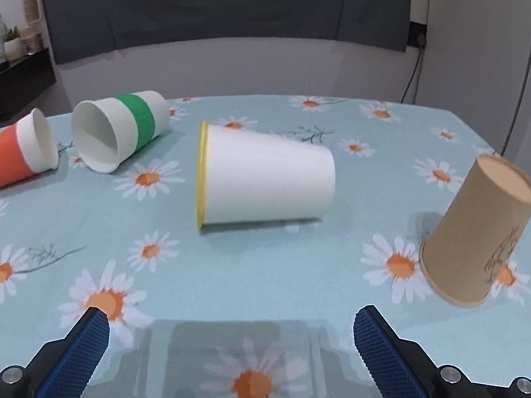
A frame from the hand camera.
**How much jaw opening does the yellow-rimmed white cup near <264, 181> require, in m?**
0.059 m.

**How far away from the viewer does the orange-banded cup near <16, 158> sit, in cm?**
26.0 cm.

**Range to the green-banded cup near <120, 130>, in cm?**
25.8 cm.

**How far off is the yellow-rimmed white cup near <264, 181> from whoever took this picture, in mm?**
192 mm.

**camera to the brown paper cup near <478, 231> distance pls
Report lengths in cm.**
14.0 cm.

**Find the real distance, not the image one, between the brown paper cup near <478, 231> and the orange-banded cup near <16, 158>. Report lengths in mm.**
391 mm.

